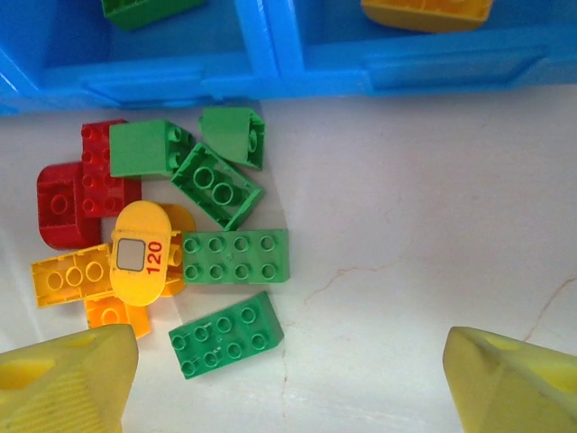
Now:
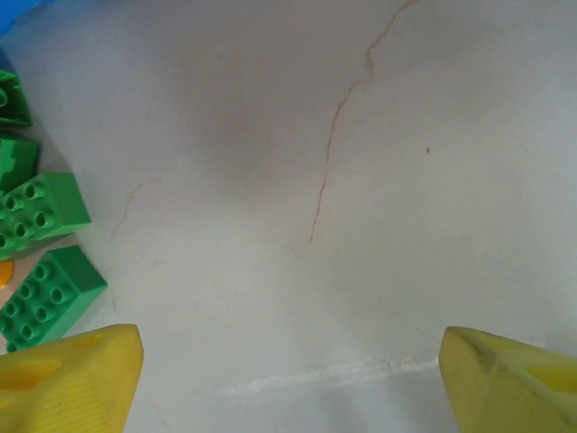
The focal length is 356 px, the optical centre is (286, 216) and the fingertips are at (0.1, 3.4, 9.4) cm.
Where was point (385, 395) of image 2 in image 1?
out of view
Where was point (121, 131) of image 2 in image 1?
[353, 214]
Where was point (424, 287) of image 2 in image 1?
out of view
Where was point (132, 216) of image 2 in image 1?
[334, 289]
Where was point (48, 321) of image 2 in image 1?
[236, 358]
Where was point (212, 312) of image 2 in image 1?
[382, 395]
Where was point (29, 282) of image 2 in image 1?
[230, 318]
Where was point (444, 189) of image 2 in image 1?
out of view
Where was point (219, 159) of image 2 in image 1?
[440, 277]
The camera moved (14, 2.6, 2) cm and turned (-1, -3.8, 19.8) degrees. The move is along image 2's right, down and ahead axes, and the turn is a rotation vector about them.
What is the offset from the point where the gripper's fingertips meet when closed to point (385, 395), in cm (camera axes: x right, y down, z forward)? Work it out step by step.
Match in image 1: out of view, so can't triangulate
Depth by eye: about 16.2 cm
Right of the camera = (x - centre x) * depth / focal length = (385 - 286) * 16.2 / 356 = 4.5 cm
Down from the camera = (y - centre y) * depth / focal length = (395 - 216) * 16.2 / 356 = 8.1 cm
Offset = (right, down, depth) - fingertips = (4.5, 8.1, 16.2) - (0.1, 3.4, 9.4) = (4.4, 4.7, 6.8) cm
Between the fingers? no
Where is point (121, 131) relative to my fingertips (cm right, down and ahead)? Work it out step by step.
Match in image 1: (353, 214)
Lens distortion: small
Corrected for the turn = (353, 214) rotated by (1, 3.8, -19.8) degrees = (372, 181)
Shift in x = 372 - 121 = 251 px
Pixels from centre = 372 - 286 = 86 px
Depth = (focal length * move right - pixels from centre * move ahead) / shift = (356 * 14 - 86 * 2) / 251 = (4984 - 172) / 251 = 4812 / 251 = 19.2 cm
Right of the camera = (x - centre x) * depth / focal length = (121 - 286) * 19.2 / 356 = -8.9 cm
Down from the camera = (y - centre y) * depth / focal length = (131 - 216) * 19.2 / 356 = -4.6 cm
Offset = (right, down, depth) - fingertips = (-8.9, -4.6, 19.2) - (0.1, 3.4, 9.4) = (-9.0, -8.0, 9.8) cm
Between the fingers? no
